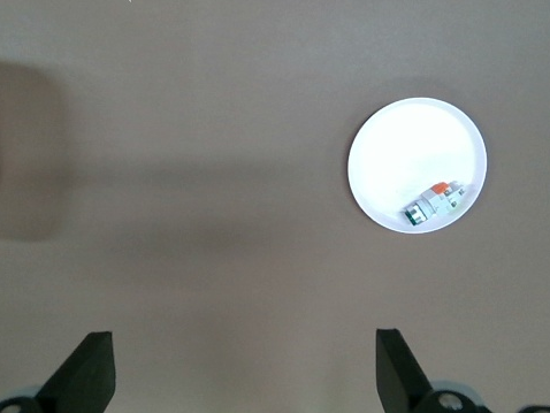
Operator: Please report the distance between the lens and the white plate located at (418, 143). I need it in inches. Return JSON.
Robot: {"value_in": 23.8}
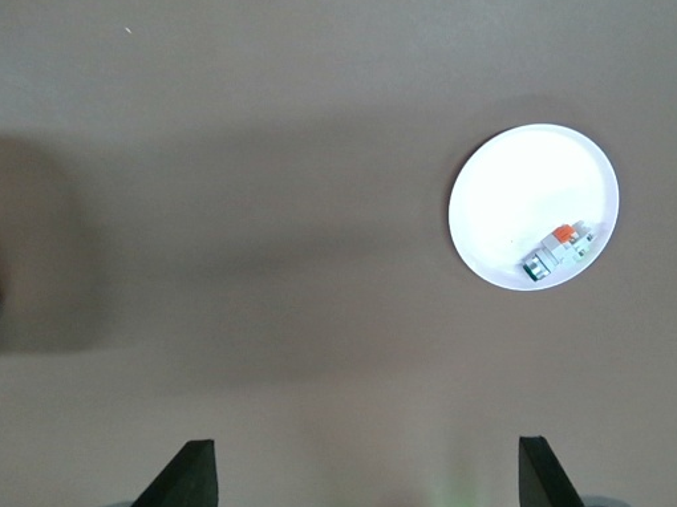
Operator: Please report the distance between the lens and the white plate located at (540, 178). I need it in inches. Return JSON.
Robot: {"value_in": 21.8}
